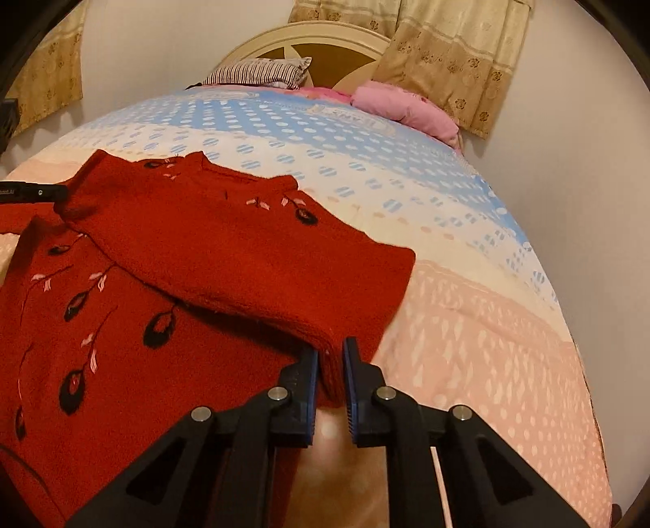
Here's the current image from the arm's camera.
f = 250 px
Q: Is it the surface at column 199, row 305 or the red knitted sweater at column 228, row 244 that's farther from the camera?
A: Between the surface at column 199, row 305 and the red knitted sweater at column 228, row 244, the more distant from the lens is the red knitted sweater at column 228, row 244.
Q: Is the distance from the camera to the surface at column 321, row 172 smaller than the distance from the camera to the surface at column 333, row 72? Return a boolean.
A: True
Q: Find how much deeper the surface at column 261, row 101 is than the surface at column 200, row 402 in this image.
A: The depth of the surface at column 261, row 101 exceeds that of the surface at column 200, row 402 by 58.3 centimeters.
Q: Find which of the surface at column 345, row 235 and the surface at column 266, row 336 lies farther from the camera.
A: Of the surface at column 345, row 235 and the surface at column 266, row 336, the one sitting further away is the surface at column 345, row 235.
